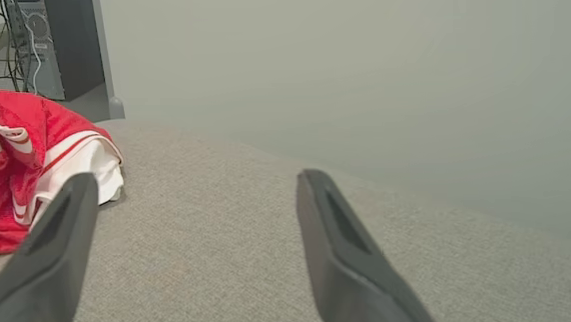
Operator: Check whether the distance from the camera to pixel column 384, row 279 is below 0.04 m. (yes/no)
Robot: no
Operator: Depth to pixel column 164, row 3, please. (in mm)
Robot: 824 mm
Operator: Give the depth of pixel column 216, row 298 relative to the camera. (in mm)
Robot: 304 mm
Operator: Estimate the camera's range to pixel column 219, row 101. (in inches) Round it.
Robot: 33 in
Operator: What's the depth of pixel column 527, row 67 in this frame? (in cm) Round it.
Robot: 60 cm
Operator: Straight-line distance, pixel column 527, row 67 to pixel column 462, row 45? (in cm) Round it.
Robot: 7 cm
